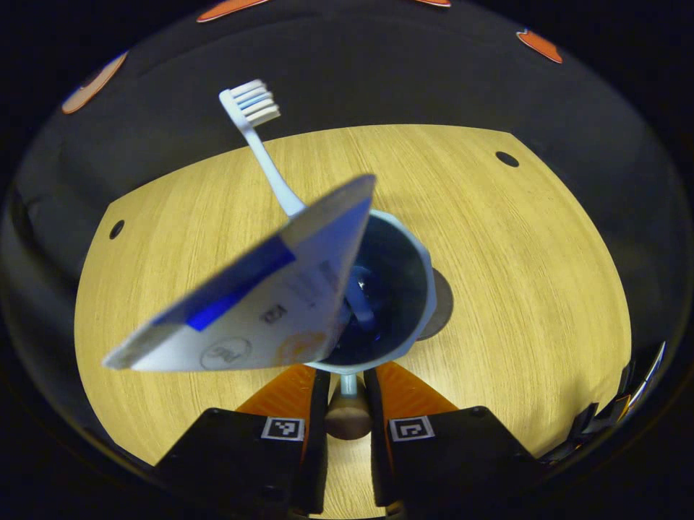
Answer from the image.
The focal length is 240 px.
Question: Pick the nearer of the wooden desktop at (519, 274) and the spot at pixel (330, 413).
1) the wooden desktop at (519, 274)
2) the spot at pixel (330, 413)
Answer: 2

Question: Identify whichever of the spot at pixel (477, 220) and the spot at pixel (492, 313) lies farther from the camera.
1) the spot at pixel (492, 313)
2) the spot at pixel (477, 220)
Answer: 2

Question: Please compute the straight-line distance between the wooden desktop at (519, 274) and the spot at pixel (464, 336).
1) 0.126 metres
2) 0.252 metres
Answer: 1

Question: Work out which of the spot at pixel (317, 376) and the spot at pixel (464, 336) is closer to the camera.
1) the spot at pixel (464, 336)
2) the spot at pixel (317, 376)
Answer: 2

Question: distance the spot at pixel (420, 158) and the spot at pixel (384, 371)
1) 0.371 metres
2) 0.197 metres
Answer: 1

Question: Is distance camera to the spot at pixel (420, 158) smaller than 0.2 metres?
1) Yes
2) No
Answer: 2

